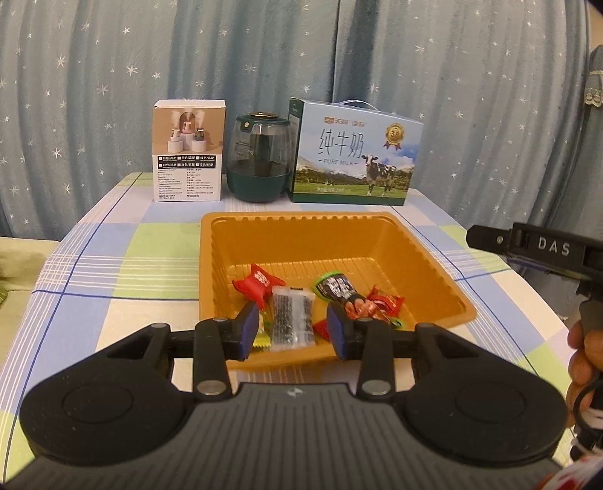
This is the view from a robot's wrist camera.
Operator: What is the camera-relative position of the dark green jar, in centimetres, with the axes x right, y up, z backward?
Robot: -6.2, 16.0, -50.1
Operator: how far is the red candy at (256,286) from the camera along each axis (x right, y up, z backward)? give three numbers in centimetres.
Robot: -4.1, -5.2, -29.9
